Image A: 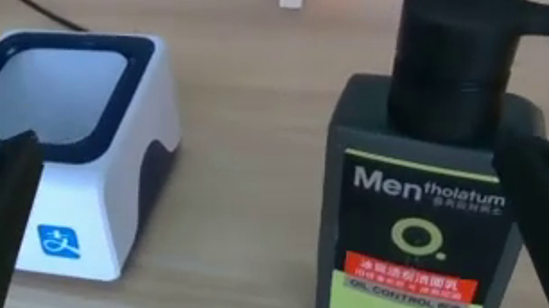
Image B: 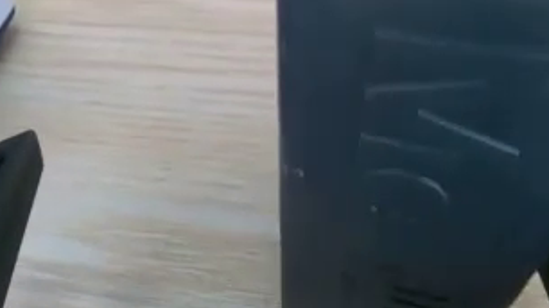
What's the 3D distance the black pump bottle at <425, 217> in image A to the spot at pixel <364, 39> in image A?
9.7 inches
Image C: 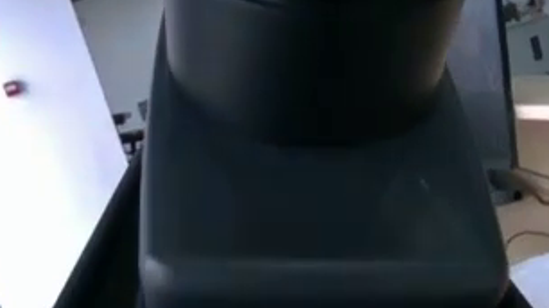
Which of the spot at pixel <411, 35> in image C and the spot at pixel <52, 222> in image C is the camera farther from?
the spot at pixel <52, 222> in image C
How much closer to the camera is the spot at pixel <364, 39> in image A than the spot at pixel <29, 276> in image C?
115.6 inches
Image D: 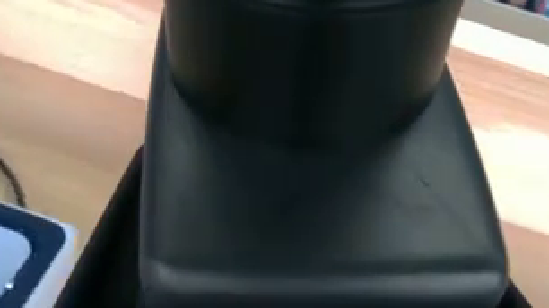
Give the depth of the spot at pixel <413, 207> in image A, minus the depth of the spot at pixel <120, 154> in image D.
-9.5 inches
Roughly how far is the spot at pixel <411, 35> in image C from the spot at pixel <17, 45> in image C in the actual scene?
142.2 inches
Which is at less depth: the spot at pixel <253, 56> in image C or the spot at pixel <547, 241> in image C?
the spot at pixel <253, 56> in image C
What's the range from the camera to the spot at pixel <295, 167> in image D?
2.7 inches
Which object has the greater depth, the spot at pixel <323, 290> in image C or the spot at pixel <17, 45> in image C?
the spot at pixel <17, 45> in image C
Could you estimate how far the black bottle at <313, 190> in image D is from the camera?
2.7 inches
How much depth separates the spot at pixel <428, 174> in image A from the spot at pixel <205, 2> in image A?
11.0 inches
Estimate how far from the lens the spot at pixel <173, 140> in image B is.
6.5 inches
